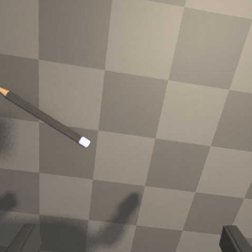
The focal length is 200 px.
* **sensor-to-pencil @ (44, 116) distance:** 0.19 metres
* **deeper object, point (193, 127) vs point (158, 223):** Point (158, 223)
* **range the pencil @ (44, 116) to point (193, 127):** 0.15 metres
* **point (209, 202) to point (146, 153) dist:** 0.10 metres
* **sensor-to-point (167, 177) distance:** 0.22 metres
